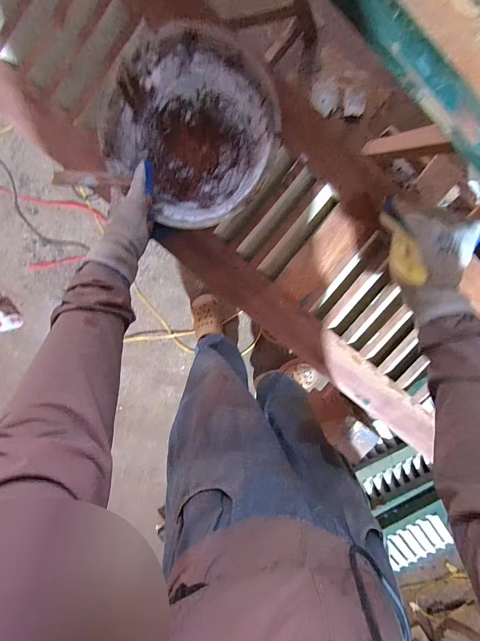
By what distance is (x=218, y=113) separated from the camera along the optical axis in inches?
16.14

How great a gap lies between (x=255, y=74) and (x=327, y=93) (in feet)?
2.899

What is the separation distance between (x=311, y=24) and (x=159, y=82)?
2.925ft

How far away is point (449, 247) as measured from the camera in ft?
1.113

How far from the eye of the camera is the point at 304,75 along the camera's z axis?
1029 mm

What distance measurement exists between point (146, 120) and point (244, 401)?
1.826 feet

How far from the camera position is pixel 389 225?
1.190 ft

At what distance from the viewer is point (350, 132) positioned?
1.071m

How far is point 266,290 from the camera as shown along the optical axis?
0.460 meters

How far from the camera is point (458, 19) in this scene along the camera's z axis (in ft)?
1.185

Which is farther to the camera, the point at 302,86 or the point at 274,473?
the point at 302,86

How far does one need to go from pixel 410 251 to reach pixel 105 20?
0.497 m

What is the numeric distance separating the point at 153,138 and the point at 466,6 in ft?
1.327

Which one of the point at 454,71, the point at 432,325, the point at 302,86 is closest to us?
the point at 432,325

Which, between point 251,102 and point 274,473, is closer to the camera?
point 251,102

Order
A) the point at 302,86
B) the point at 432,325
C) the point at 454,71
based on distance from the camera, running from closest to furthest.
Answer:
the point at 432,325, the point at 454,71, the point at 302,86

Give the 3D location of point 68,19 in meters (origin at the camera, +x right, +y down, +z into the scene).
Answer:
(-0.227, -0.399, 0.406)

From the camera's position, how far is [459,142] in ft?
1.458

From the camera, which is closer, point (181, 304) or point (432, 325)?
point (432, 325)

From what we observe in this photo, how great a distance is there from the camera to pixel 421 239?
1.126 ft

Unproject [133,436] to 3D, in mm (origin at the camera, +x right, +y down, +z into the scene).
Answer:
(-450, 487, 1290)

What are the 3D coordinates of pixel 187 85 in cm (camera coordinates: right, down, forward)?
(-6.8, -30.8, 40.1)

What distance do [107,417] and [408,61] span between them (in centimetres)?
56.9
